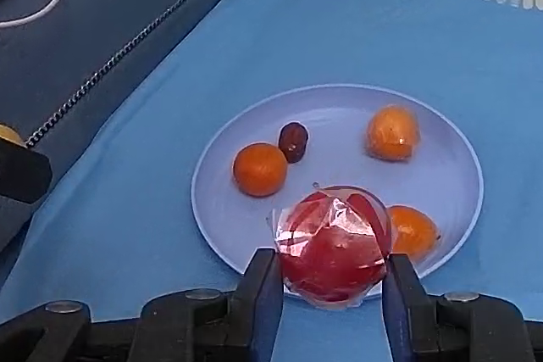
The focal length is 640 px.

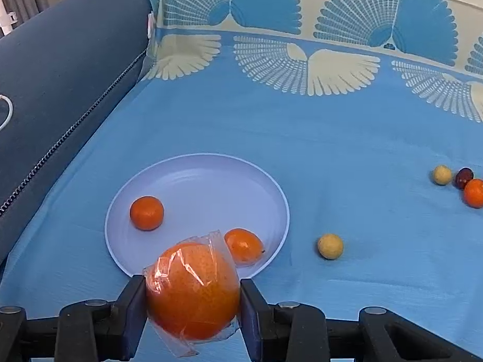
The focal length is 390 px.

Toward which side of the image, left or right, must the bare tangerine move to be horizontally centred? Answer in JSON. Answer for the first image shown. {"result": "left"}
